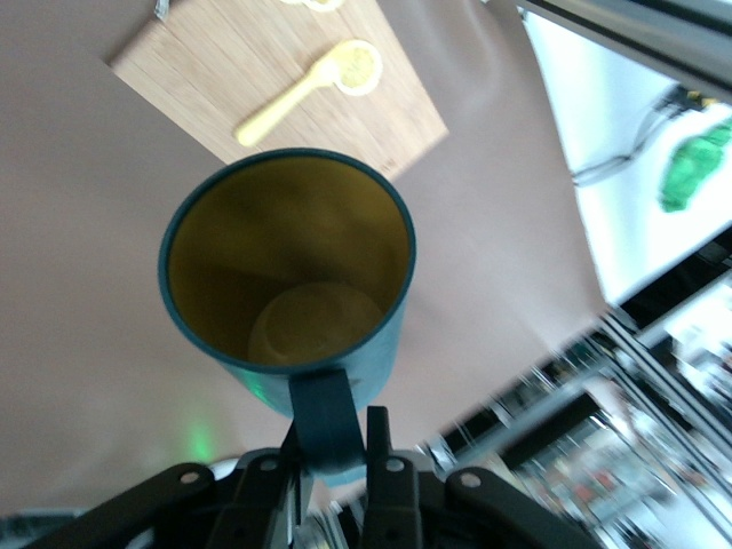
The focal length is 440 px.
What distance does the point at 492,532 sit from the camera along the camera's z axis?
0.10 meters

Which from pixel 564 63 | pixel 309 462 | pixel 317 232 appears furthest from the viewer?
pixel 564 63

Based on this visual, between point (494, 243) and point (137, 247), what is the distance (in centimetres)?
62.9

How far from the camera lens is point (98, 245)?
0.53 m

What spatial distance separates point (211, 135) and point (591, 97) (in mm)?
594

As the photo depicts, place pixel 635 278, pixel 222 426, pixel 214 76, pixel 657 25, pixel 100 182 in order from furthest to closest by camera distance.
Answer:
pixel 635 278 → pixel 222 426 → pixel 100 182 → pixel 214 76 → pixel 657 25

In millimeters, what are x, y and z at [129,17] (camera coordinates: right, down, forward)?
(-215, -235, 395)

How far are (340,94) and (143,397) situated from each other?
59.8cm

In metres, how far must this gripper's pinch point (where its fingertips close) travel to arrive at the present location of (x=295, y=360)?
0.06

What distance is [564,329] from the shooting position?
4.513ft

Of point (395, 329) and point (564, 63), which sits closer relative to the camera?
point (395, 329)

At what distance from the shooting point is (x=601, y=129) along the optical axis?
77.5 cm

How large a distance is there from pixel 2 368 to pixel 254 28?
55.4 cm

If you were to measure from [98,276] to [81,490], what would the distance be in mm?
568

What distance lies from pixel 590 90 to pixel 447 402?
0.96m

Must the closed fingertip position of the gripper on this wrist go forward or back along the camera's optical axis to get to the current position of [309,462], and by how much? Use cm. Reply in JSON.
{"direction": "back", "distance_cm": 3.8}

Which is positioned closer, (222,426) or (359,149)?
(359,149)

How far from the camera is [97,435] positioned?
773 mm

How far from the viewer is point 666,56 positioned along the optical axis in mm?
320

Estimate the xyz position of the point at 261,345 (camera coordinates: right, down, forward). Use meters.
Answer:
(-0.052, 0.032, 0.211)

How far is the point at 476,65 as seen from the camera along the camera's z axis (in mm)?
574

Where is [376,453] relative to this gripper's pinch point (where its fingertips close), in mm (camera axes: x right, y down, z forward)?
(12, -13, -38)

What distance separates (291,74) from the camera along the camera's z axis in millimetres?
473

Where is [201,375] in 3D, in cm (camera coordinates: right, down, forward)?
(-29.6, 17.0, 78.1)

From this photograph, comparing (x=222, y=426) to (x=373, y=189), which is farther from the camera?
(x=222, y=426)

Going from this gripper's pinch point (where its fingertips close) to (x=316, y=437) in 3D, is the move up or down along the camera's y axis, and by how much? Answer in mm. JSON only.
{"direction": "up", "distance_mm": 18}

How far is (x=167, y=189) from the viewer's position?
1.704 ft
